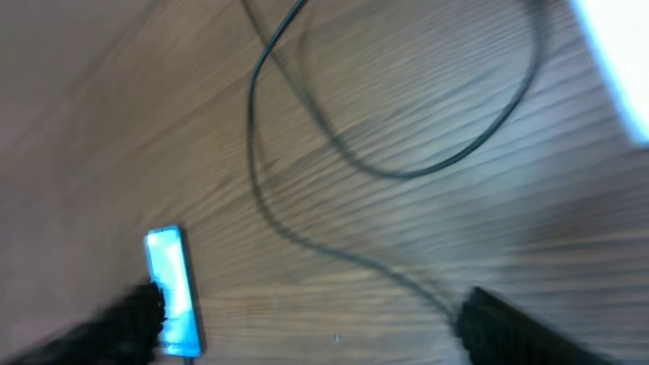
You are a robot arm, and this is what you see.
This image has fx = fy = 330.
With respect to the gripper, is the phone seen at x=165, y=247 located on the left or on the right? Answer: left
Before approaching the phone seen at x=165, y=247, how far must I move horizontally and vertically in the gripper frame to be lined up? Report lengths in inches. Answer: left by 7.8in, down by 6.9in
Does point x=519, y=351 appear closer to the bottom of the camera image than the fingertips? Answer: yes
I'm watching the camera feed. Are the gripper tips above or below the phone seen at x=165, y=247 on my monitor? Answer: below
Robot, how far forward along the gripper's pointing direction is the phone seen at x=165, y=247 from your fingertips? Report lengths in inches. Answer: 10.4in
